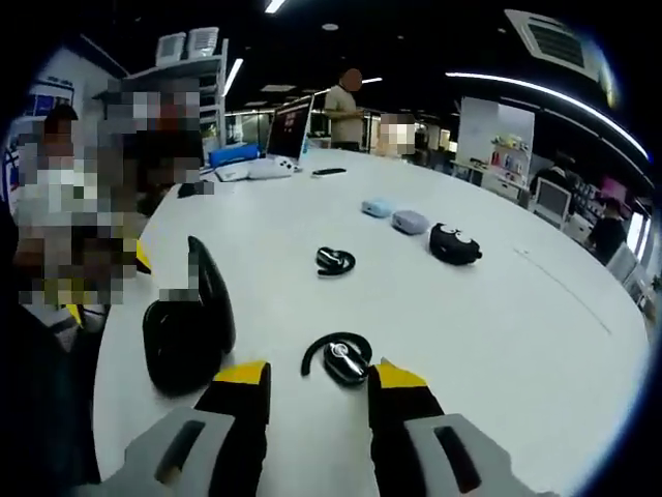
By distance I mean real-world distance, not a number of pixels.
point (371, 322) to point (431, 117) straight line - 625.2cm
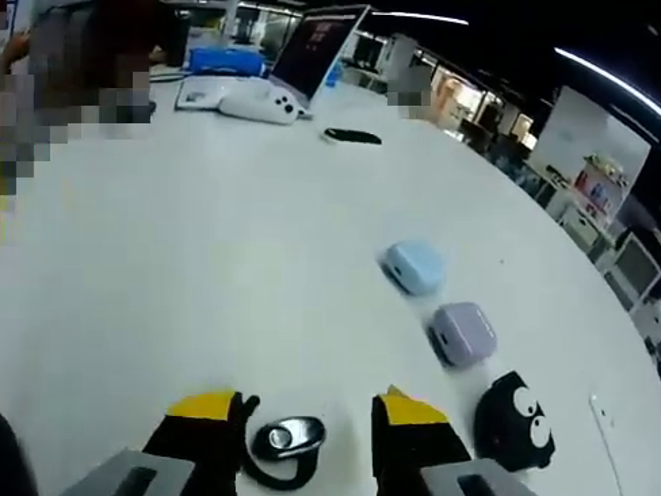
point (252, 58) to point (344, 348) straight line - 100.7cm
